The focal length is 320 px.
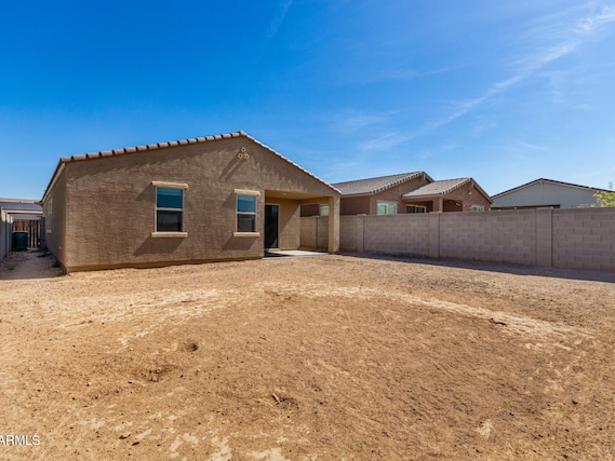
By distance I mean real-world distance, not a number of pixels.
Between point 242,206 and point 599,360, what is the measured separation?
11113 mm

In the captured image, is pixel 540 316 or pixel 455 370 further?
pixel 540 316

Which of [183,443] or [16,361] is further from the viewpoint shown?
[16,361]

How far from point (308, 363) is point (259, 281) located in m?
5.20

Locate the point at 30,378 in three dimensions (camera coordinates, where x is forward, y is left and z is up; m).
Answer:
(3.26, 2.82, -1.51)

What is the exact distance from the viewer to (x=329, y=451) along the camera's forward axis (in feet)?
7.55

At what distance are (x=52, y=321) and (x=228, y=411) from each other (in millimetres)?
4102

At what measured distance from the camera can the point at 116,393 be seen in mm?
3023

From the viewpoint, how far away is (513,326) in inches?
193

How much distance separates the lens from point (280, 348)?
4.08m

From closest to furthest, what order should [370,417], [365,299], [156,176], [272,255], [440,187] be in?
[370,417], [365,299], [156,176], [272,255], [440,187]

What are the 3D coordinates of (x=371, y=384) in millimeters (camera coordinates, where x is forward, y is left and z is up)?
(3234, -649, -1572)

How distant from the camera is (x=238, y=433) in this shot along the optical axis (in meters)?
2.49

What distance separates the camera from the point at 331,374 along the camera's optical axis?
3438mm

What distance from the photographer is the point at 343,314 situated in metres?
5.50

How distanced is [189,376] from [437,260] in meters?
12.5

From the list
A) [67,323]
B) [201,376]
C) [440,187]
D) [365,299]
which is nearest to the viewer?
[201,376]

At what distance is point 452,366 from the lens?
3606mm

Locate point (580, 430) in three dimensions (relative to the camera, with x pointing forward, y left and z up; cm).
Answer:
(256, -221, -161)

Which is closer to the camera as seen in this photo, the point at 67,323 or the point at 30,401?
the point at 30,401

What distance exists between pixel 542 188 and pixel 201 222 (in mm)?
27316

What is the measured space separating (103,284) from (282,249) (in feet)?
35.1

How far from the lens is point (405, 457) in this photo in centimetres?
226
